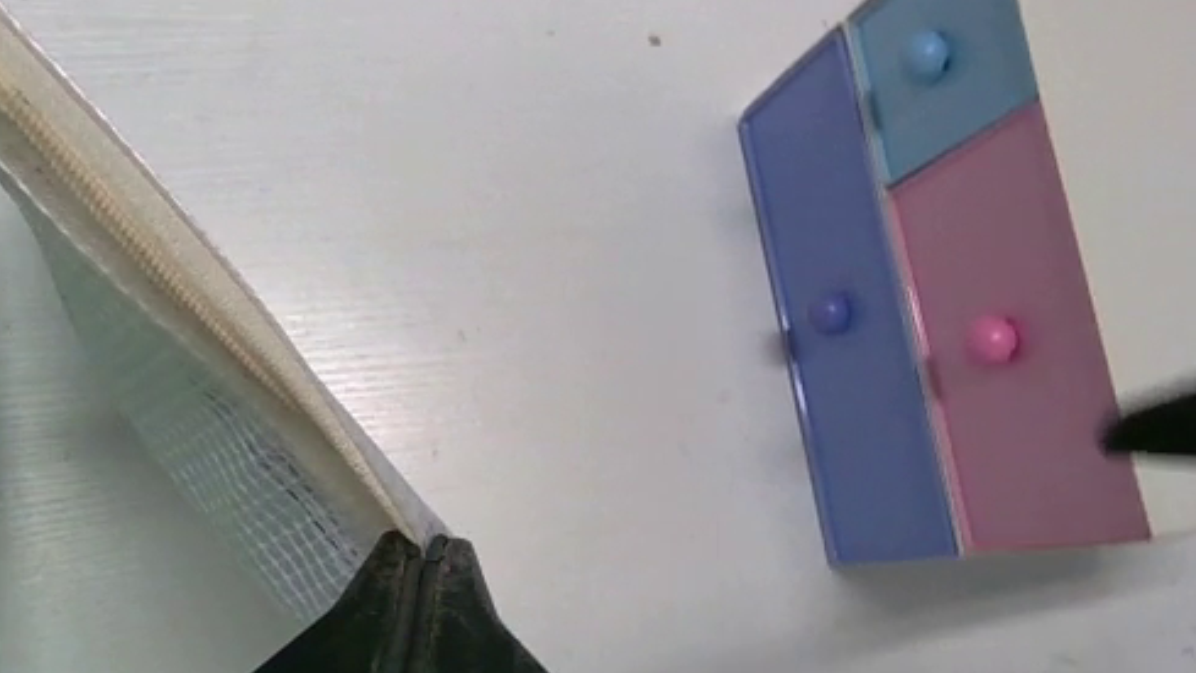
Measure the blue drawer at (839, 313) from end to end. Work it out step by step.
True size ≈ 22.5 cm
Endpoints: (787, 74), (894, 559)
Size in the image = √((894 - 787)² + (559 - 74)²) = 497 px
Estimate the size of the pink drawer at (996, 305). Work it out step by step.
True size ≈ 14.8 cm
Endpoints: (957, 151), (1057, 544)
Size in the image = √((1057 - 957)² + (544 - 151)²) = 406 px
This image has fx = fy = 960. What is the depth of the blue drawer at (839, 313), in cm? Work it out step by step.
Distance = focal length · true size / size in the image = 960 · 22.5 / 497 = 43.5 cm
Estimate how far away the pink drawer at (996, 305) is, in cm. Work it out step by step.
Distance = focal length · true size / size in the image = 960 · 14.8 / 406 = 35.0 cm
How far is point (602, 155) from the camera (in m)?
0.452
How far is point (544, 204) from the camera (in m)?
0.438
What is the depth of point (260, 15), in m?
0.414
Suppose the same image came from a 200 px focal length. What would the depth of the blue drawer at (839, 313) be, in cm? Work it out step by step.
Distance = focal length · true size / size in the image = 200 · 22.5 / 497 = 9.1 cm
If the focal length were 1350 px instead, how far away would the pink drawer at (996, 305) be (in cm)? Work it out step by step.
Distance = focal length · true size / size in the image = 1350 · 14.8 / 406 = 49.2 cm
